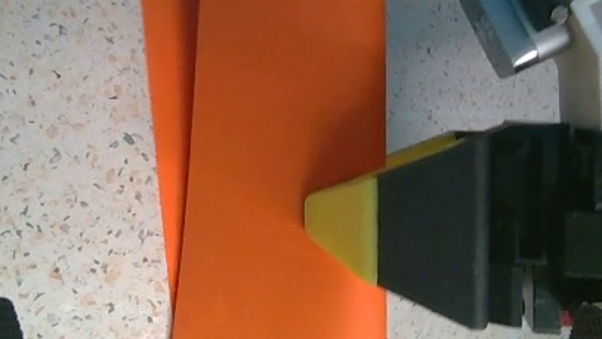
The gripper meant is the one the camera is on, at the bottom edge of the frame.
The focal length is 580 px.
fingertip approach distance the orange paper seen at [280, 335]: 88 millimetres
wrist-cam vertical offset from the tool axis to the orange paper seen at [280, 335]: 99 millimetres down
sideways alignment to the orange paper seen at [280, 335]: 5 millimetres to the left
